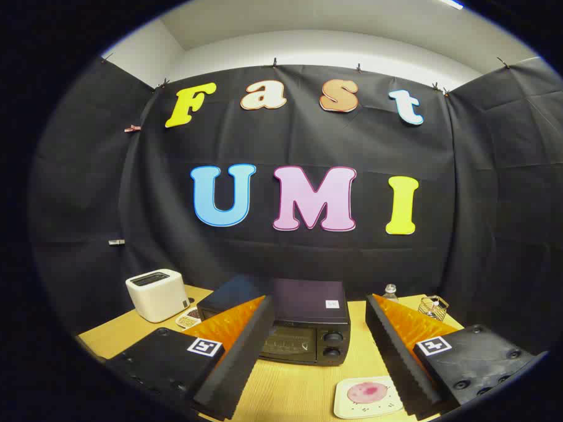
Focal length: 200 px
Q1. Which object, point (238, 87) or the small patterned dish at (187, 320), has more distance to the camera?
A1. point (238, 87)

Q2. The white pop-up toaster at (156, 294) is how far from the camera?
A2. 481 mm

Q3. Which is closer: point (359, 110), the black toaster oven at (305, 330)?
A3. the black toaster oven at (305, 330)

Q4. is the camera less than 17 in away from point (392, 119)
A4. no

